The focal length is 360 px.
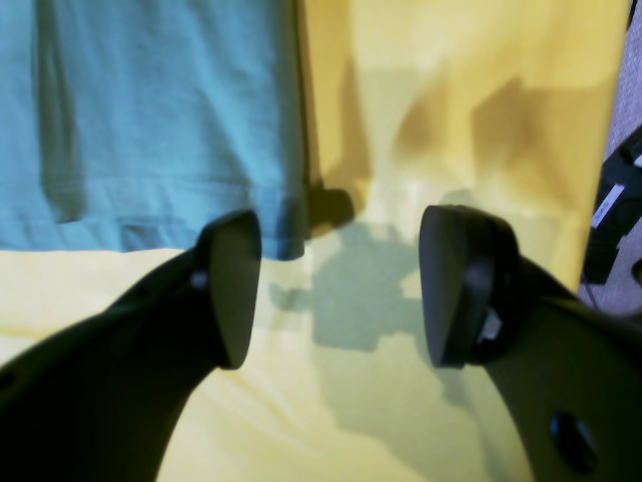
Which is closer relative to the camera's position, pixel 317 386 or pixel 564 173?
pixel 564 173

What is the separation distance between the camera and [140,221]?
6.81 inches

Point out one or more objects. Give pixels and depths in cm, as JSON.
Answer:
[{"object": "T-shirt", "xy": [101, 120], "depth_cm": 16.3}]

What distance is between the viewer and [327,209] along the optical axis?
155mm

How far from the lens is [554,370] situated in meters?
0.066

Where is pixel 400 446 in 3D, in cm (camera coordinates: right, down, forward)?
(4.1, 10.5, 18.1)

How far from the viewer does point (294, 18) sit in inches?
5.02

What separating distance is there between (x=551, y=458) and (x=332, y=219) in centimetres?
11.0

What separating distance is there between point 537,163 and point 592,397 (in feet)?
0.292

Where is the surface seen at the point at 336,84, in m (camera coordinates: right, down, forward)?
(0.006, -0.057, 0.133)

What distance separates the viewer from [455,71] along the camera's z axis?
0.392ft

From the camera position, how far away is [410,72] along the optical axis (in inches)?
4.89

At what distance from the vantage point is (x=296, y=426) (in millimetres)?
196

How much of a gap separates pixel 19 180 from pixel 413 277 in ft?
0.652

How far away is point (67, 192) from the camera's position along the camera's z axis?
177mm

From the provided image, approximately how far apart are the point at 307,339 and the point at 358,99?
0.112 metres

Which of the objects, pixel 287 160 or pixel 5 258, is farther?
pixel 5 258

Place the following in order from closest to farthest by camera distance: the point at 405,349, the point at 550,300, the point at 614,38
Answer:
the point at 550,300
the point at 614,38
the point at 405,349
